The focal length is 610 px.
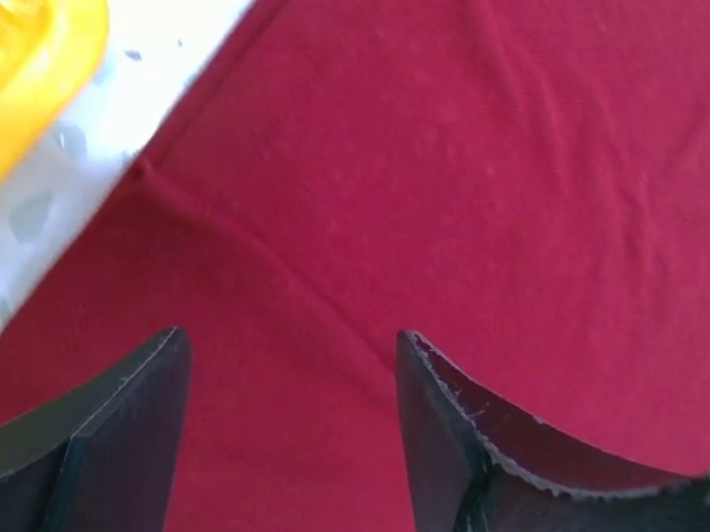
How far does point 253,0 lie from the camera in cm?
19.0

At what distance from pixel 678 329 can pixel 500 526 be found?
0.30m

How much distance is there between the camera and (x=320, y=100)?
20.7cm

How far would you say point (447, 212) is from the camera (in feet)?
0.80

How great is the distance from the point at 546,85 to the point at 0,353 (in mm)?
224

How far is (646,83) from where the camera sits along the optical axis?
279 millimetres

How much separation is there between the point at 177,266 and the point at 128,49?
2.71 inches

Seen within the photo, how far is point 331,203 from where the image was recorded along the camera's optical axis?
0.22 m

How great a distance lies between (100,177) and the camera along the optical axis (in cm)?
18.0

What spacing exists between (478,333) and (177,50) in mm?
165

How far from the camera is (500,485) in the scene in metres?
0.07

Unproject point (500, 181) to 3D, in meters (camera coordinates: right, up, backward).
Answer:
(0.059, 0.035, -0.251)

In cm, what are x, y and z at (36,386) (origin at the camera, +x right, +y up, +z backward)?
(-9.8, -3.7, -18.4)

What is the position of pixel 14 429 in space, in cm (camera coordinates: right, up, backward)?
(-4.8, -2.3, -8.4)

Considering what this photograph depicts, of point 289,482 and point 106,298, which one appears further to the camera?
point 289,482

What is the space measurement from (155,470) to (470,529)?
2.50 inches

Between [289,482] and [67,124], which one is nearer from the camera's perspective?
[67,124]

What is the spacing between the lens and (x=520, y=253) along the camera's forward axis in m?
0.27

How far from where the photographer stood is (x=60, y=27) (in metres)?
0.12

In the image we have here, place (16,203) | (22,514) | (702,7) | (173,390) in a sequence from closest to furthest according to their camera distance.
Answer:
(22,514) → (173,390) → (16,203) → (702,7)

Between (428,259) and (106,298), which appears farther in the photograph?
(428,259)

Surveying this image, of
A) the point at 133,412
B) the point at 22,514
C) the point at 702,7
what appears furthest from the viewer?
the point at 702,7

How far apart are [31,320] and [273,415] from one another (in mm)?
90
